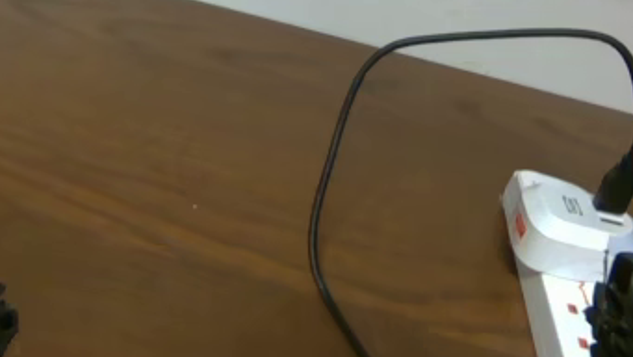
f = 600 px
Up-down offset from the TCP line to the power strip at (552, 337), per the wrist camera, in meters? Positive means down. +0.17
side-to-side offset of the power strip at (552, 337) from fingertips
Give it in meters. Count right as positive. +0.14
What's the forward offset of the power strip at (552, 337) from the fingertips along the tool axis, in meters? 0.16
